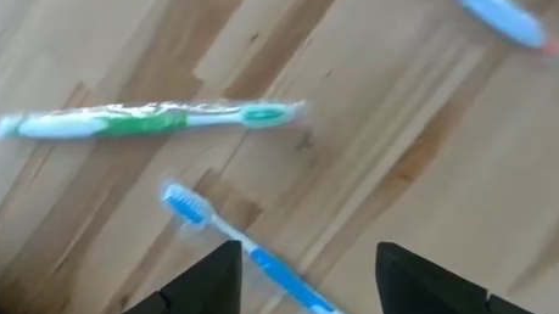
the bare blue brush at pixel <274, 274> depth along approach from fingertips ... 0.12 m.
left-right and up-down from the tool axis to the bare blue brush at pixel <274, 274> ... 0.01 m left, 0.08 m down.
